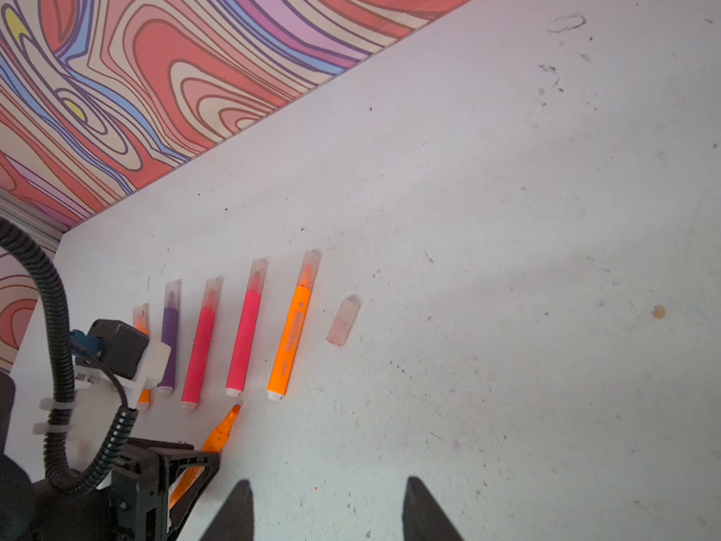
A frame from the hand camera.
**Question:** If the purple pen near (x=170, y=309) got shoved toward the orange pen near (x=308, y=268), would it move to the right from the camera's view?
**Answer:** yes

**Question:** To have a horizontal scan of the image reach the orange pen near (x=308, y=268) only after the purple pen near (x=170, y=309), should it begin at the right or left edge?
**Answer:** left

